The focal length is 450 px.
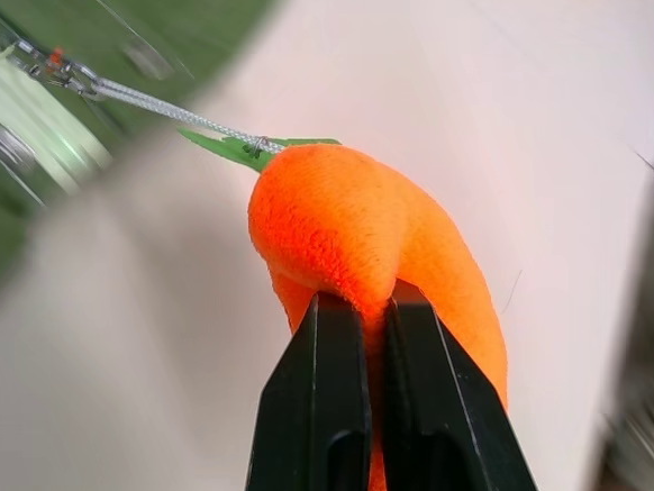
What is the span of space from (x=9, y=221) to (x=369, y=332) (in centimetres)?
12.2

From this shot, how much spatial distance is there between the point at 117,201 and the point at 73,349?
2.08 inches

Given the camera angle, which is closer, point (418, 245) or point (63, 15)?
point (418, 245)

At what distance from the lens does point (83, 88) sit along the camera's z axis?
159 millimetres

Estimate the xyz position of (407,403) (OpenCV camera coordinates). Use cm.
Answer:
(1.2, 2.3, 6.3)

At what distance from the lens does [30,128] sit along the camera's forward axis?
6.02 inches

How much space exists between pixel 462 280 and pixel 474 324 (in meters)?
0.01

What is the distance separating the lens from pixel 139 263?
15.9 cm

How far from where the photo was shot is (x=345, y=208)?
3.33 inches

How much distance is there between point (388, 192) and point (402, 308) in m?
0.03

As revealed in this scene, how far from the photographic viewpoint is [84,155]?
6.21 inches

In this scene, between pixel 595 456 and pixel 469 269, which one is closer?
pixel 469 269

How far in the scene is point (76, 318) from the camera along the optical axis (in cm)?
14.8

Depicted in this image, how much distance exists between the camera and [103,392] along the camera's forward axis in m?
0.15

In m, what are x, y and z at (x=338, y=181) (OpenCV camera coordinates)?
(0.002, -0.013, 0.088)

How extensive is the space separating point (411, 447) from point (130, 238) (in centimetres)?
13.2

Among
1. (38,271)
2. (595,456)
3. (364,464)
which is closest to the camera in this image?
(364,464)

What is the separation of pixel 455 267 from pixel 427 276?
12mm

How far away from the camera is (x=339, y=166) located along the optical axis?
0.297 feet

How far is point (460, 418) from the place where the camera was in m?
0.06

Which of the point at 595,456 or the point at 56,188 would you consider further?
the point at 595,456

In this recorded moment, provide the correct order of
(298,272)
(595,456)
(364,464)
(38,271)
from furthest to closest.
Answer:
1. (595,456)
2. (38,271)
3. (298,272)
4. (364,464)

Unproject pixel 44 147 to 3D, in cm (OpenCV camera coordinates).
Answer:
(-9.8, -3.4, 15.4)
